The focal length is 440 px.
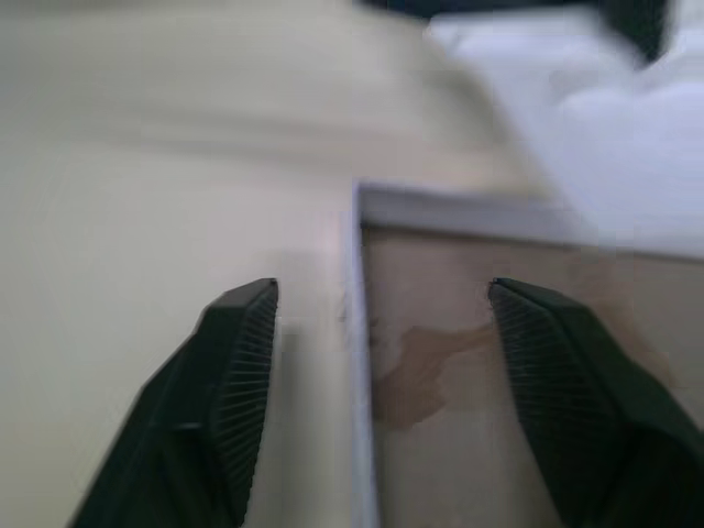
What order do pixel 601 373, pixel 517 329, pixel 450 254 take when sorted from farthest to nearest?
pixel 450 254 > pixel 517 329 > pixel 601 373

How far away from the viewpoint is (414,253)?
0.402 ft

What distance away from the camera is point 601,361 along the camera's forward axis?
0.063 m

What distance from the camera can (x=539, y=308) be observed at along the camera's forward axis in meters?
0.076

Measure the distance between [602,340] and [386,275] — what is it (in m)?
0.058

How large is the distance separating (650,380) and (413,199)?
0.242 ft

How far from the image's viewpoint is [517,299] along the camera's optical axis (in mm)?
86

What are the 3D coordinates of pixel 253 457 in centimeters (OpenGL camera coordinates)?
(-1.6, -3.3, -7.3)

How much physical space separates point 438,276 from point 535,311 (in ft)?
0.142

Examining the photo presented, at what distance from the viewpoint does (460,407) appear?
9.9cm

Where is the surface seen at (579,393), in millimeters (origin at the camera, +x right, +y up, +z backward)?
(35, -20, -66)

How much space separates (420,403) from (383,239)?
0.046 metres

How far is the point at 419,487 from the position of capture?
87 millimetres

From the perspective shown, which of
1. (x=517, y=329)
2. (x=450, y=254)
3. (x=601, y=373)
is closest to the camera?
(x=601, y=373)

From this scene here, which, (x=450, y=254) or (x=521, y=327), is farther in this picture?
(x=450, y=254)

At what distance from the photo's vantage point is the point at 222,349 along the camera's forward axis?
0.067m

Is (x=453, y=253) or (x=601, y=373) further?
(x=453, y=253)

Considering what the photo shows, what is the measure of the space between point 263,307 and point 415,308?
45mm

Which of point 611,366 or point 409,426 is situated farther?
point 409,426

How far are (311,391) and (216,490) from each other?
3.8 cm

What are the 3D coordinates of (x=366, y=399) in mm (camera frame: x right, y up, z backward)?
(4, -28, -91)

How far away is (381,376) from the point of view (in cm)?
10.0

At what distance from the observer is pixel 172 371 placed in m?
0.064
